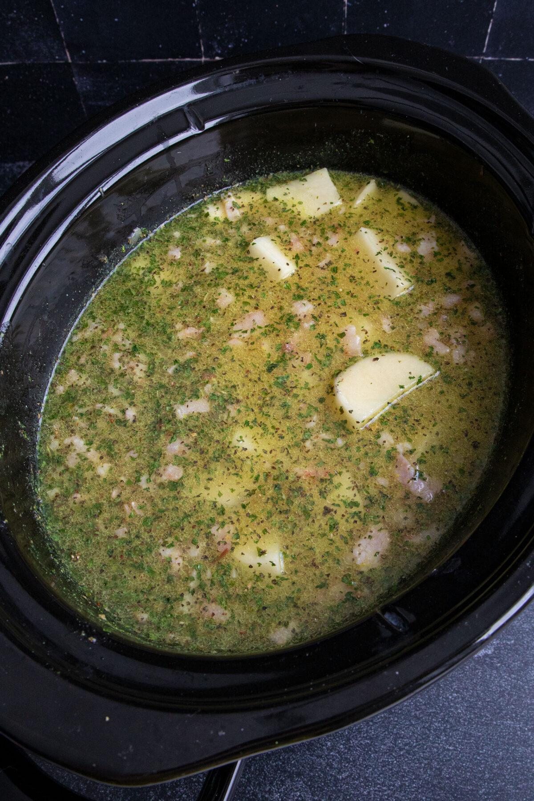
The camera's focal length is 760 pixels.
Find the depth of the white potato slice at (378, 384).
about 14.9 inches
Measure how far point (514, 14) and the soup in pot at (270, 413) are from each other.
about 11.1 inches
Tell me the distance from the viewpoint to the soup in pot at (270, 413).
about 14.8 inches
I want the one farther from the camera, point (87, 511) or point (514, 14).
point (514, 14)
